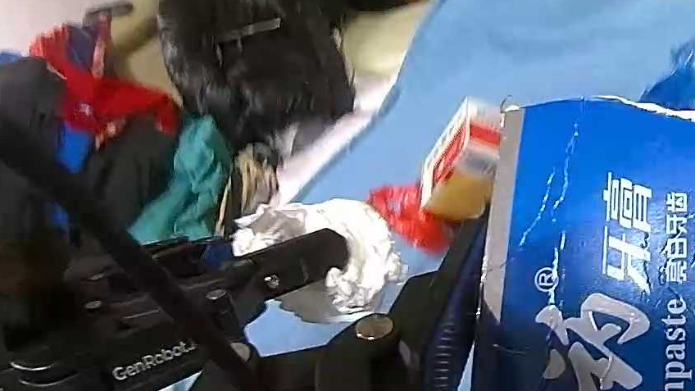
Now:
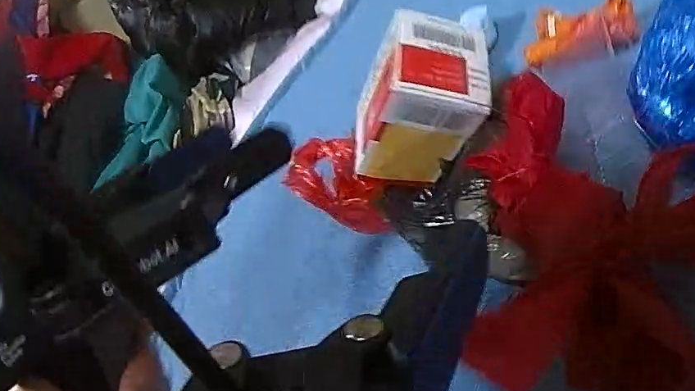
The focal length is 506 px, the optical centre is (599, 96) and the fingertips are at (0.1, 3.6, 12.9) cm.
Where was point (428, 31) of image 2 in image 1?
[485, 116]
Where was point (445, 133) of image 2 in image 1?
[491, 180]
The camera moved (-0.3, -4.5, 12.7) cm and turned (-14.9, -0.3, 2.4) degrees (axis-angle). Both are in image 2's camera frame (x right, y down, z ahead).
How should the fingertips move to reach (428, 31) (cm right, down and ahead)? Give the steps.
Same point in image 1: (485, 116)
Lens distortion: too large to triangulate
Depth by eye ≈ 21.6 cm
Right of the camera ≈ -7.7 cm
Down from the camera ≈ -2.9 cm
From the fingertips = (right, down, depth) - fingertips = (-7.7, -2.9, 21.6) - (0.1, 3.6, 12.9) = (-7.8, -6.5, 8.7) cm
Would closing now pinch that exact spot? no
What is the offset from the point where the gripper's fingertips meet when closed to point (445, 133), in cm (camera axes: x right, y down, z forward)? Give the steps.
Same point in image 1: (491, 180)
Lens distortion: small
Corrected for the turn = (491, 180) rotated by (14.9, 0.3, -2.4) degrees = (496, 52)
Shift in y = 52 - 133 = -81 px
Pixels from centre = 52 - 96 = -44 px
Depth = (focal length × move down - pixels from centre × move ahead) / shift = (506 × (-4.5) - (-44) × 12.7) / (-81) = (-2277 - (-558.8)) / (-81) = -1718.2 / (-81) = 21.2 cm
Right of the camera ≈ -6.7 cm
Down from the camera ≈ 1.6 cm
From the fingertips = (right, down, depth) - fingertips = (-6.7, 1.6, 21.2) - (0.1, 3.6, 12.9) = (-6.8, -2.0, 8.3) cm
Would closing now pinch that exact spot? no
